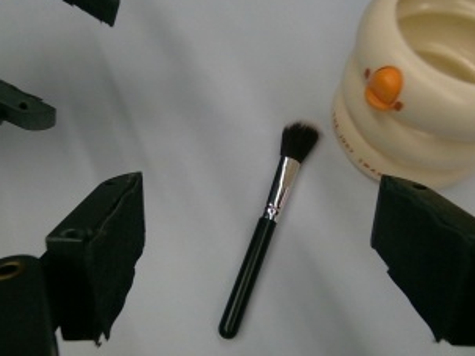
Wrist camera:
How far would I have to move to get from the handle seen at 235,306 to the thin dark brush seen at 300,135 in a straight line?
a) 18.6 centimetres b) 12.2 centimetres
b
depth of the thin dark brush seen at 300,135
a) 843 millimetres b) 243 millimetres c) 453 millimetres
b
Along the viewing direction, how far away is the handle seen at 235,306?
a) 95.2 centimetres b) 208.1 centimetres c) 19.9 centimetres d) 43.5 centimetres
c
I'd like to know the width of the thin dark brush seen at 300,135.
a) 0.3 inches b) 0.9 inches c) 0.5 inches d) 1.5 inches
b
